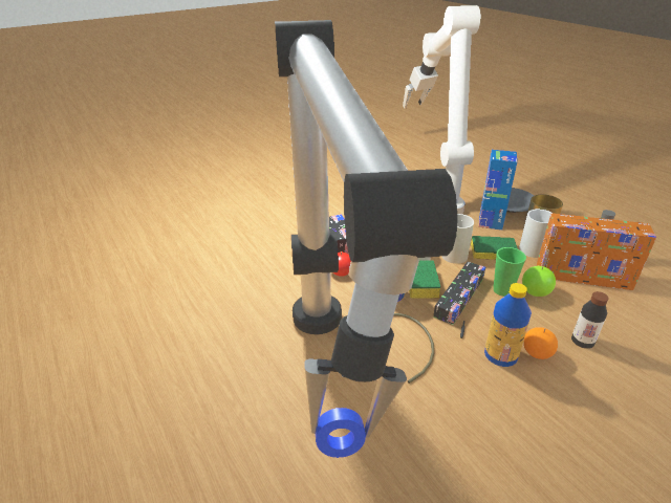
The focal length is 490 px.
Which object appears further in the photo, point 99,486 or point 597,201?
point 597,201

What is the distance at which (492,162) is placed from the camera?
1.32 metres

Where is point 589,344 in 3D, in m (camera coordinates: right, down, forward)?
(0.540, 0.197, 1.033)

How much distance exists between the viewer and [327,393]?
95.1 centimetres

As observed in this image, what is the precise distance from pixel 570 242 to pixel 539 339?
305 millimetres

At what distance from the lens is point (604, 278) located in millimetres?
1195

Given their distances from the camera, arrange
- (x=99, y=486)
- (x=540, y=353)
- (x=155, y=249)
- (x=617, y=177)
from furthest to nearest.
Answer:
(x=617, y=177) → (x=155, y=249) → (x=540, y=353) → (x=99, y=486)

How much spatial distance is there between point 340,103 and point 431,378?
614 millimetres

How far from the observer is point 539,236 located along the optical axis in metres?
1.27

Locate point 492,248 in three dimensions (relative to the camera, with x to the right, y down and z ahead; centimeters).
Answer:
(42.0, -0.7, 130.2)

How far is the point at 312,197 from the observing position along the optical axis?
921mm

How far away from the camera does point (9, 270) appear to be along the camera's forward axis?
4.235ft

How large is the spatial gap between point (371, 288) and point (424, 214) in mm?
90

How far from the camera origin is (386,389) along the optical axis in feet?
1.78

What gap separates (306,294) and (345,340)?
55.3cm

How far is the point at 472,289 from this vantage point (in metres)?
1.16

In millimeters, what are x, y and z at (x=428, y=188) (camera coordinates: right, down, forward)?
(83, -57, 436)

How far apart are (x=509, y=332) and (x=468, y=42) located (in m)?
0.80

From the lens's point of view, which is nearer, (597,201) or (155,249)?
(155,249)

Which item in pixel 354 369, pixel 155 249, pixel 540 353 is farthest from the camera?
pixel 155 249

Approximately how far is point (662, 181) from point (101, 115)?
7.646 ft

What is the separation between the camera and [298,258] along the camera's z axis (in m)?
0.98

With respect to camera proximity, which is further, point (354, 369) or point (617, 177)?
point (617, 177)
